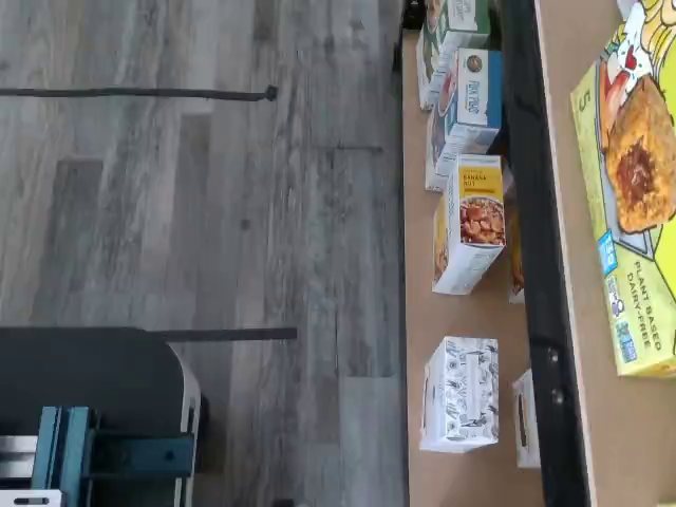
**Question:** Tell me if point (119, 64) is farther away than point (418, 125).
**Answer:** Yes

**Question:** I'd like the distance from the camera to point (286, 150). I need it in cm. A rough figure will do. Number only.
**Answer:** 113

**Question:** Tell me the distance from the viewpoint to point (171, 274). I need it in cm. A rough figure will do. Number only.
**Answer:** 106

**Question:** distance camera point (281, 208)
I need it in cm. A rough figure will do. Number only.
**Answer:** 109

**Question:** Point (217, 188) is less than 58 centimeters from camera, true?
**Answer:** No

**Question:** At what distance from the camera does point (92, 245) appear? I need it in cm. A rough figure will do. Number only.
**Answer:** 108

